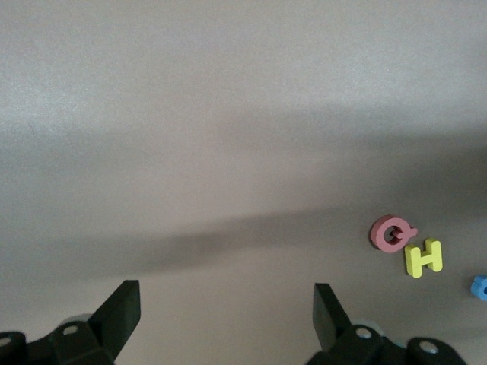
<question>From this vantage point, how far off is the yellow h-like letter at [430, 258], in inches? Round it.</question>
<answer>10 inches from the camera.</answer>
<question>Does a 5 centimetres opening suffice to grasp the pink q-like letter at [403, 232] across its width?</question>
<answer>Yes.</answer>
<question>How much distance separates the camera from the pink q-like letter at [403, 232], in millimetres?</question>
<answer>Close to 256 millimetres.</answer>
